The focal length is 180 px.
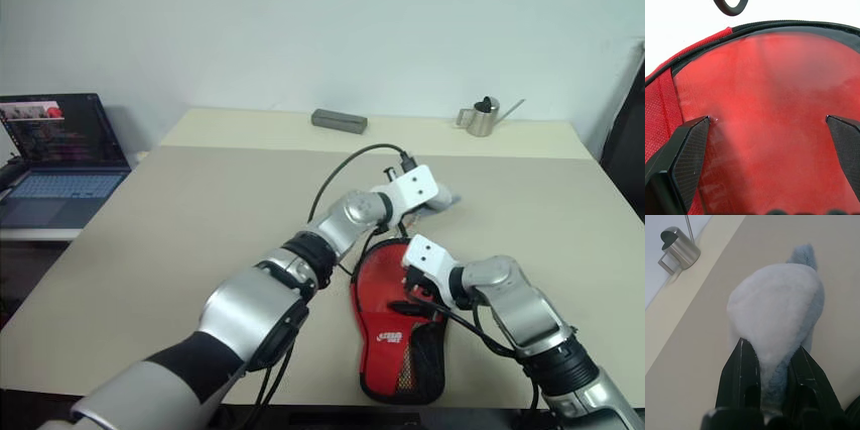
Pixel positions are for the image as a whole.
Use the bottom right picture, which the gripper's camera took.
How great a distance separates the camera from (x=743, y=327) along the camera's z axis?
0.079 metres

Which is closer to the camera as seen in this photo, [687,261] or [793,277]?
[793,277]

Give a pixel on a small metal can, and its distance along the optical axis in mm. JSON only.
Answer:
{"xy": [677, 248], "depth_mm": 455}

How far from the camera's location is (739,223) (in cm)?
44.3

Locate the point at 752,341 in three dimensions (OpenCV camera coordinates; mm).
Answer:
(0, 8, 73)

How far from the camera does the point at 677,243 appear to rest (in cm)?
45.1

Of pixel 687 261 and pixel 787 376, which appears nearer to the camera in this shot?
pixel 787 376

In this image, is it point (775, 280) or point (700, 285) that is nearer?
point (775, 280)

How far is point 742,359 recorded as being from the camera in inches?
2.54

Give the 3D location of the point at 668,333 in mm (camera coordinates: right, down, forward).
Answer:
(-174, 23, 363)

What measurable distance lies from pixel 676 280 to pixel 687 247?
10.1 centimetres

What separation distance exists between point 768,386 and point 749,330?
0.081ft

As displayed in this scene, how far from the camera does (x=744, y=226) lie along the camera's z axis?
1.462 feet

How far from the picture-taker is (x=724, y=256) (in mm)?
424

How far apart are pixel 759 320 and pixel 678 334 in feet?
1.031

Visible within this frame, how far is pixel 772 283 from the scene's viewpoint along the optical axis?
82 mm

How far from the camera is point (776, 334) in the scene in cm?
7.1
